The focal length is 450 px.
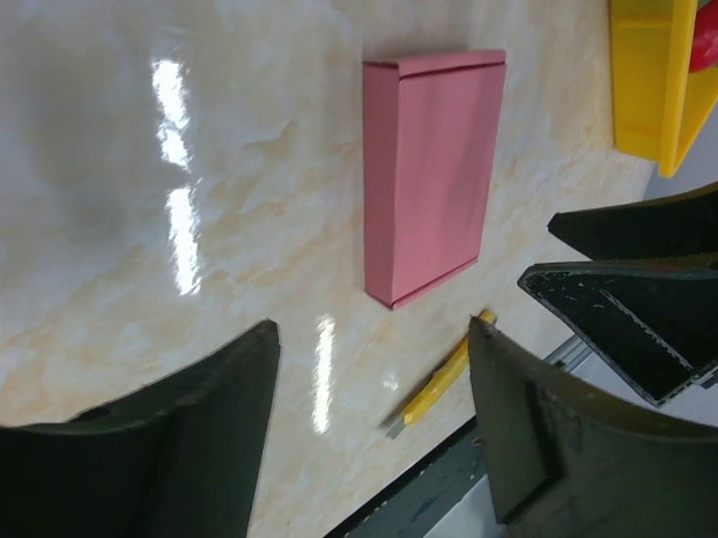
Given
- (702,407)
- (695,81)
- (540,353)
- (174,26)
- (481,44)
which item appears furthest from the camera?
(702,407)

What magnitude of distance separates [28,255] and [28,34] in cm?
6.4

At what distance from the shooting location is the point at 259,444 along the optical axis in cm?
12.2

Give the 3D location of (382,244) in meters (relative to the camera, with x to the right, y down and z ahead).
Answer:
(0.012, -0.013, 0.241)

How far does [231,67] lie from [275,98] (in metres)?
0.022

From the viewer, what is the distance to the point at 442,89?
0.699 ft

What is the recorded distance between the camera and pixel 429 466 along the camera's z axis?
0.448m

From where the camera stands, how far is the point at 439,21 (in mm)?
231

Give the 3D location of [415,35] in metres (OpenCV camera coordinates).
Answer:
(0.028, -0.116, 0.223)

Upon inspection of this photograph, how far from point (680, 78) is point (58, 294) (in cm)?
44.2

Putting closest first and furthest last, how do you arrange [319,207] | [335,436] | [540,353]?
[319,207], [335,436], [540,353]

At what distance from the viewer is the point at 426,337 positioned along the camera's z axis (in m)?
0.346

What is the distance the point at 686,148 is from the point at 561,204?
0.514ft

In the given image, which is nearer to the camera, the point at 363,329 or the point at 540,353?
the point at 363,329

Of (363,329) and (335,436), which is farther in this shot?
(335,436)

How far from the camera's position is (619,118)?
0.444 metres

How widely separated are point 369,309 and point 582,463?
0.717 feet

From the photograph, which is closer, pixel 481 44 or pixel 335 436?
pixel 481 44

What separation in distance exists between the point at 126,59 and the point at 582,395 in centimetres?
15.7

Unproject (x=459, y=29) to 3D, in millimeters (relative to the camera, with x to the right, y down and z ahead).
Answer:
(55, -130, 244)

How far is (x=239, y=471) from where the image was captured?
106 mm

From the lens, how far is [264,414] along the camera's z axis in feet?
0.418

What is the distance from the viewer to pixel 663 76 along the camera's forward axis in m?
0.365
